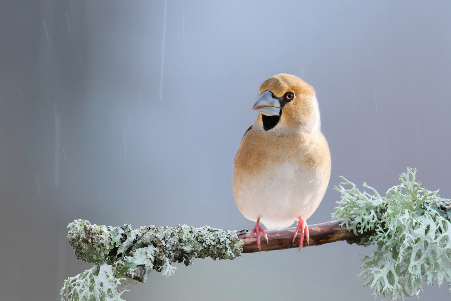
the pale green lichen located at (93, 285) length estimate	51 mm
